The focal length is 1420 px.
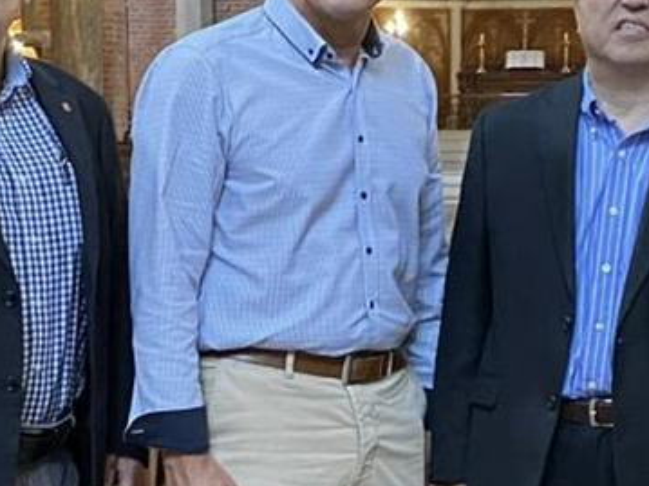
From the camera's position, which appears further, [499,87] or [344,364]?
[499,87]

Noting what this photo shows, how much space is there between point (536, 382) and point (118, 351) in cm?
70

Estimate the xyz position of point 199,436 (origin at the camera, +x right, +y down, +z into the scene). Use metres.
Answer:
(-0.19, 0.30, 2.23)

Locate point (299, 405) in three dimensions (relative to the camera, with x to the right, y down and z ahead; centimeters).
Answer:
(-4, 26, 229)

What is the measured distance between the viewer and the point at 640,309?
218cm

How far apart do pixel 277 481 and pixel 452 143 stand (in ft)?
60.0

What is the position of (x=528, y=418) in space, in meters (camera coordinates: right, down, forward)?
(0.32, 0.28, 2.24)

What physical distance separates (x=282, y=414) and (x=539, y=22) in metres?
22.3

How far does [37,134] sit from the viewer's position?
229 cm

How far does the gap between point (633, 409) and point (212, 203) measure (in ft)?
2.42

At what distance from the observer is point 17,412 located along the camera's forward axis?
2.20 metres

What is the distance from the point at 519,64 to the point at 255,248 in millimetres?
21687

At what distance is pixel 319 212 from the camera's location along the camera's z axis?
2.31m

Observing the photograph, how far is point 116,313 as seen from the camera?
7.85 feet

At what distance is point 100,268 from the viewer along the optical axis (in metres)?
2.33

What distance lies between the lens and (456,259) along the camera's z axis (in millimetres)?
2396

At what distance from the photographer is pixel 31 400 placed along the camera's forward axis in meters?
2.25

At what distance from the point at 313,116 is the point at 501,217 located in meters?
0.35

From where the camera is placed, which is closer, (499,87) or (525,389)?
(525,389)

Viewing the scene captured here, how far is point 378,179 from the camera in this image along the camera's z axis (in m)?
2.34
